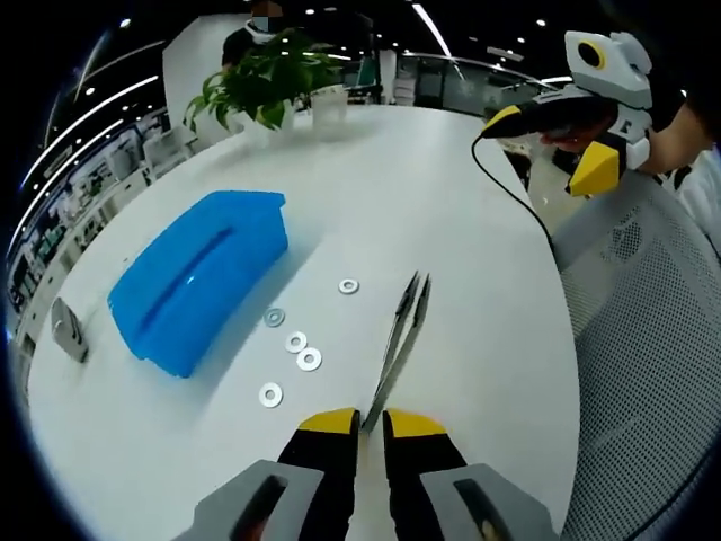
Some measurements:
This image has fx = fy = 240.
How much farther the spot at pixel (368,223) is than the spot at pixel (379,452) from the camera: 12.8 cm.
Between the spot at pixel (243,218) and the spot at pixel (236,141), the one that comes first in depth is the spot at pixel (243,218).
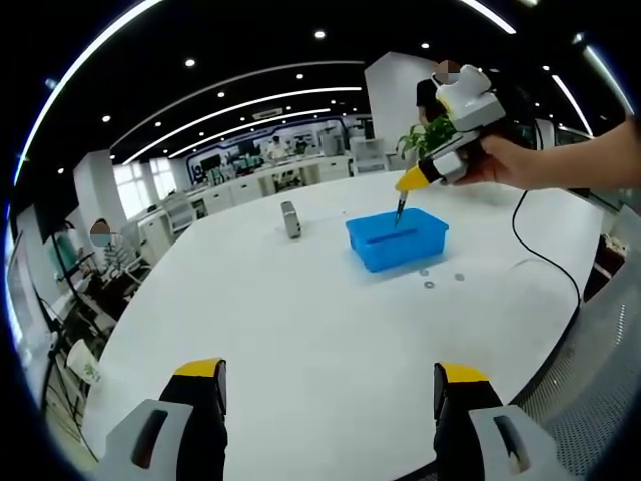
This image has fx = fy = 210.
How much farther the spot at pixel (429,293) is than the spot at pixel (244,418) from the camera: 12.0 cm.
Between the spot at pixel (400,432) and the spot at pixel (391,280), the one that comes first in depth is the spot at pixel (400,432).
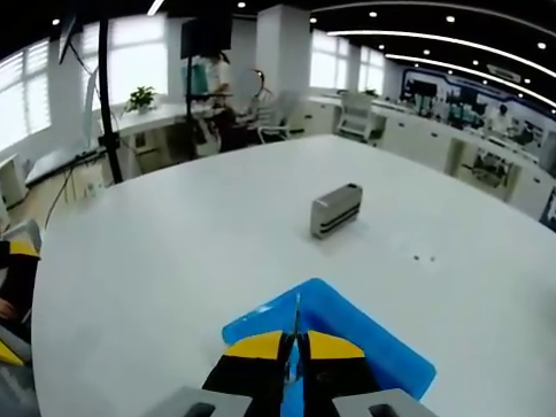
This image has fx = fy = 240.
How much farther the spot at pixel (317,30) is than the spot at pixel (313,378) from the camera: 442.2 cm.
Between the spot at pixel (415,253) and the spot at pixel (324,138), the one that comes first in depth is the spot at pixel (415,253).
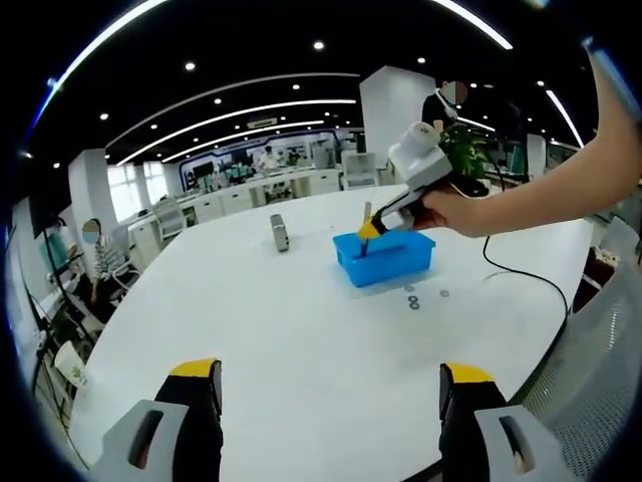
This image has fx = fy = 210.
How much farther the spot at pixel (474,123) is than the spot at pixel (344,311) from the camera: 345.2 cm.
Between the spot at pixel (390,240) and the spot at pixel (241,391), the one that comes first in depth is the spot at pixel (241,391).
